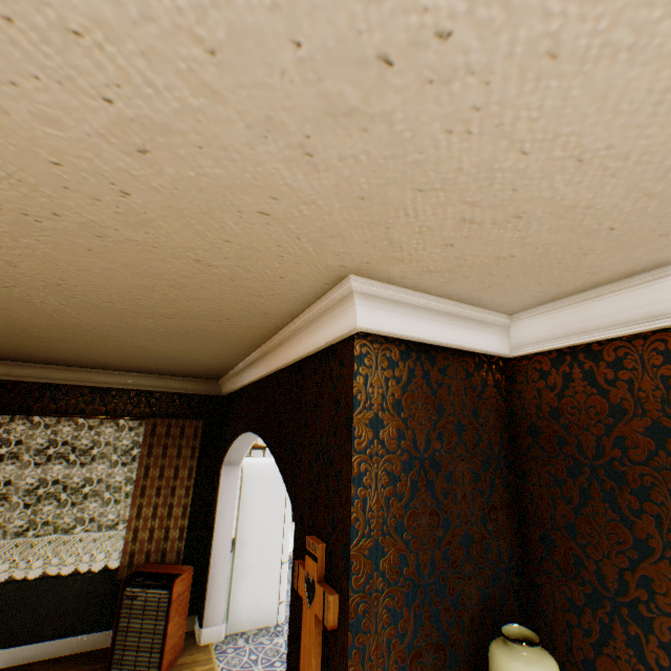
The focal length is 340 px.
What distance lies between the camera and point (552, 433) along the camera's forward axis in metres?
1.74

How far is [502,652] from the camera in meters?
1.24

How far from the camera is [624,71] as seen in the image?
639 millimetres

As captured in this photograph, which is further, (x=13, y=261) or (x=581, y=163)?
(x=13, y=261)

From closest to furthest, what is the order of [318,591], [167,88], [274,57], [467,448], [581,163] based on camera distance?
[274,57] < [167,88] < [581,163] < [318,591] < [467,448]

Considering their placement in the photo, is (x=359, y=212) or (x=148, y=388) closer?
(x=359, y=212)

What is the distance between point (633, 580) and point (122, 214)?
7.89 feet

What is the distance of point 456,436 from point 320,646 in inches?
44.6

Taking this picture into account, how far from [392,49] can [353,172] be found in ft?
1.02

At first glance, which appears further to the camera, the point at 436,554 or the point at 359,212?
the point at 436,554

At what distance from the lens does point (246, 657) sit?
12.6ft

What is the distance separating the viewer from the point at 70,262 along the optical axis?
149cm

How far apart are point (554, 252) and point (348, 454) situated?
3.85 ft

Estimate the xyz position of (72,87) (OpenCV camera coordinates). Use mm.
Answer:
(-554, -523, 708)

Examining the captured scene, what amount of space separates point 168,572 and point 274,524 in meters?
1.40

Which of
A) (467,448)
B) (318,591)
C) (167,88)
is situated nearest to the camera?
(167,88)

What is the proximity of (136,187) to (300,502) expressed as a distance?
1.73m

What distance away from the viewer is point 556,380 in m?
1.76

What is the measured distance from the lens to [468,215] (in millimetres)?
1072

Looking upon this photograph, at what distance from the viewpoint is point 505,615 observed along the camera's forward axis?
1.66 meters

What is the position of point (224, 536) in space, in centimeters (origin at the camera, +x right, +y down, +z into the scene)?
(-146, 264, 441)

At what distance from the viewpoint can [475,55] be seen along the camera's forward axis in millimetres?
620

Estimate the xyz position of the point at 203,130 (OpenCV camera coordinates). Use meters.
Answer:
(-0.31, -0.49, 0.80)
